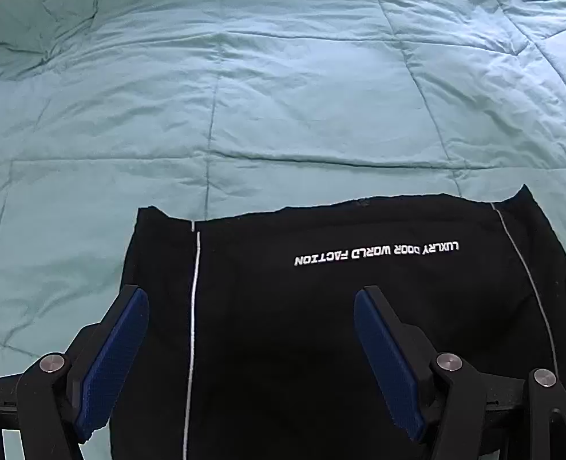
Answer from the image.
**Question:** Tell me how far into the scene pixel <183, 7> sits, measured from the camera.
**Answer:** ~66.5 cm

**Question:** closer to camera: pixel <5, 97> or pixel <259, 245>?
**Answer:** pixel <259, 245>

**Question:** Please report the distance between the lens and pixel <85, 259>.
**Answer:** ~42.8 cm

**Question:** At what distance from the camera does pixel <499, 195> appear?
**Answer:** ~45.4 cm

**Question:** What depth does the camera see pixel <292, 25> at?
**Answer:** ~62.2 cm

**Question:** Looking at this photo, what's the depth of pixel <158, 70>?
**Answer:** ~58.3 cm

